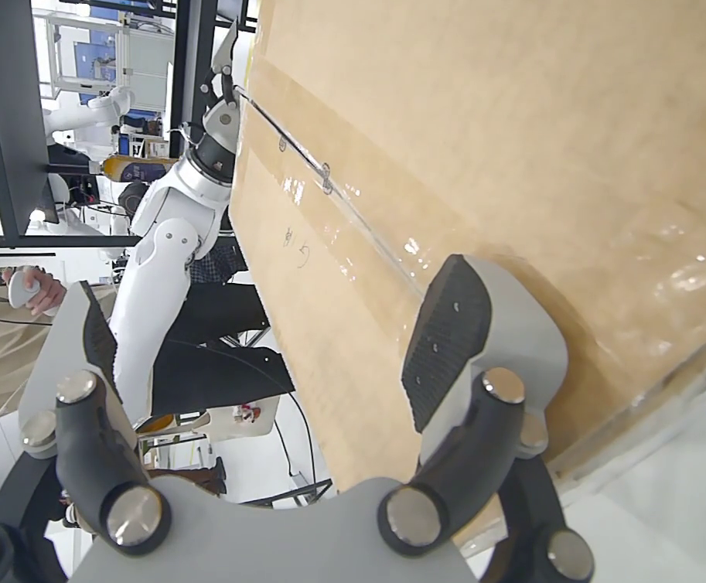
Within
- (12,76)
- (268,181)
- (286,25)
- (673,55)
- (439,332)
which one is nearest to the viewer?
(673,55)

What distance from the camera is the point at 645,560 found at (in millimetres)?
234

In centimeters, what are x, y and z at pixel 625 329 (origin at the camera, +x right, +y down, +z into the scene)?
(5.3, 0.8, 8.1)

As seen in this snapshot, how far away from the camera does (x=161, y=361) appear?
2.646ft

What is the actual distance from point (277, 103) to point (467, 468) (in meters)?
0.214

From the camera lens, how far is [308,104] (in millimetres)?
184

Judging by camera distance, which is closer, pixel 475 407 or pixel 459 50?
pixel 475 407

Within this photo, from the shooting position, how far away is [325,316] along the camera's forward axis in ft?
0.626

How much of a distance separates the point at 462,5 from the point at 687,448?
24.0cm

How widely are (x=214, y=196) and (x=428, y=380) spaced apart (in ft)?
1.283

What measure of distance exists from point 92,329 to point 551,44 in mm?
131

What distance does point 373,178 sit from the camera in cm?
14.7

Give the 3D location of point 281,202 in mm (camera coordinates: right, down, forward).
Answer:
(-45, -53, 226)

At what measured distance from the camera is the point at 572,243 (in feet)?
0.287

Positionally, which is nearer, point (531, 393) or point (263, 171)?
point (531, 393)

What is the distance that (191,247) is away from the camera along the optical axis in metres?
0.436

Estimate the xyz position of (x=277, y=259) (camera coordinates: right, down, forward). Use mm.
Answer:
(-49, -18, 237)

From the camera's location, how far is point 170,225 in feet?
1.360

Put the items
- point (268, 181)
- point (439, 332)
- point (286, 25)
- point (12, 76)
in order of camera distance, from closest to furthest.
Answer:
point (439, 332), point (286, 25), point (268, 181), point (12, 76)

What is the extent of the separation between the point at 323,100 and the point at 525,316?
5.43 inches

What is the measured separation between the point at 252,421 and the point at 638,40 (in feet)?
4.762

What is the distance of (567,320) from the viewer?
0.091m

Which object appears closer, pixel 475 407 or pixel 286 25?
pixel 475 407
